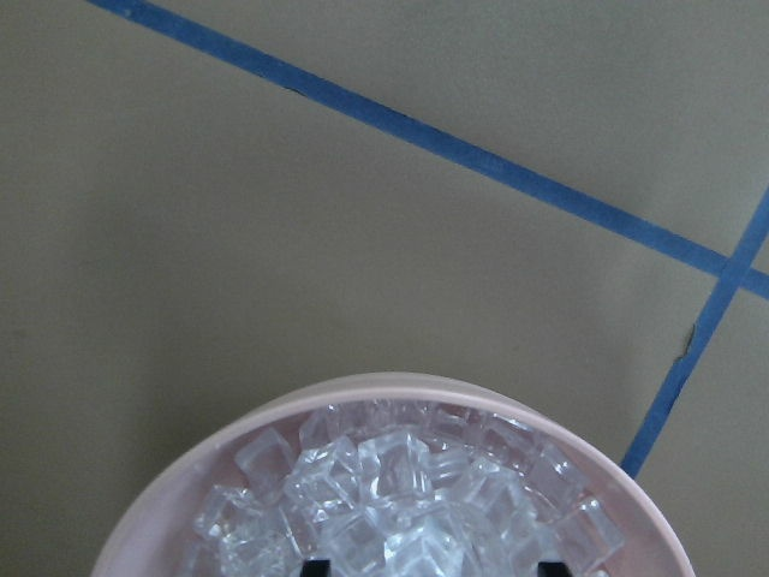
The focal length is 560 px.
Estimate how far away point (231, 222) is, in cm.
24.9
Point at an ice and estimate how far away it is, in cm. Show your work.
Position in the image: (266, 459)
Edges: (249, 481), (291, 449)
Apparent size = √((291 - 249)² + (481 - 449)²) = 53 px
Physical size ≈ 2.2 cm
Depth = focal length · physical size / apparent size = 560 · 2.2 / 53 = 23.2 cm
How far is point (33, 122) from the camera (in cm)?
24.2
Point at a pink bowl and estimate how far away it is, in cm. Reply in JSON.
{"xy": [145, 543], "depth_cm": 19.5}
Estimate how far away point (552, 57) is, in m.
0.237
